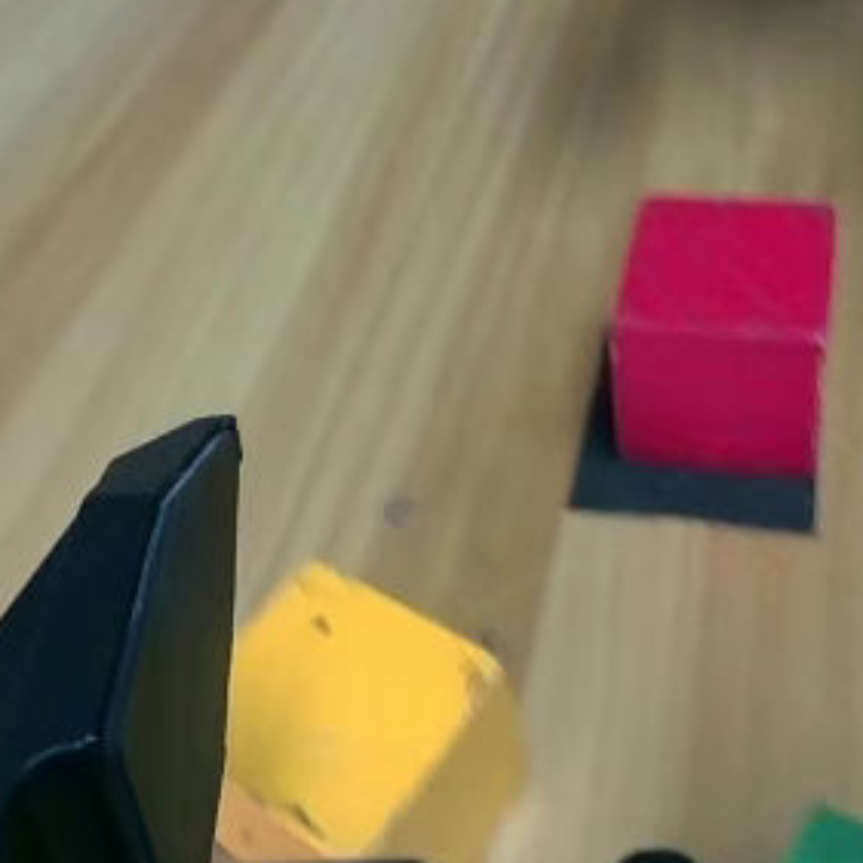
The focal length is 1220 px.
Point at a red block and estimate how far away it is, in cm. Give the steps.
Pixel: (723, 302)
Opposite edges: (706, 466), (730, 200)
Size in the image = √((730 − 706)² + (466 − 200)²) = 267 px
Actual size ≈ 5.5 cm
Depth = focal length × actual size / size in the image = 1220 × 5.5 / 267 = 25.1 cm
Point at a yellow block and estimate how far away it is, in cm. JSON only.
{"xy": [376, 726], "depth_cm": 17.7}
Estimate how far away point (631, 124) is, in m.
0.344
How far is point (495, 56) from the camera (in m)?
0.378
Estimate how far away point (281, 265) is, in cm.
32.0
